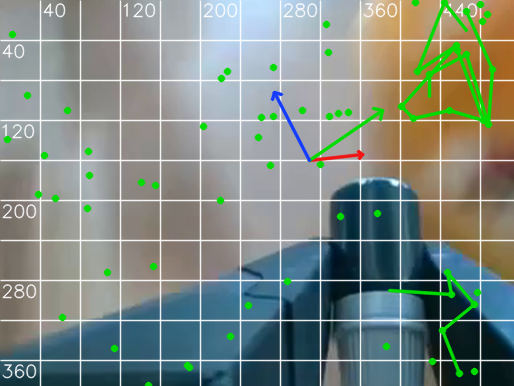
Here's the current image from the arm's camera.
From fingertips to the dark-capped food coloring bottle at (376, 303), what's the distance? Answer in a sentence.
Distance from the claw tips to the dark-capped food coloring bottle at (376, 303) is estimated at 2.2 cm.
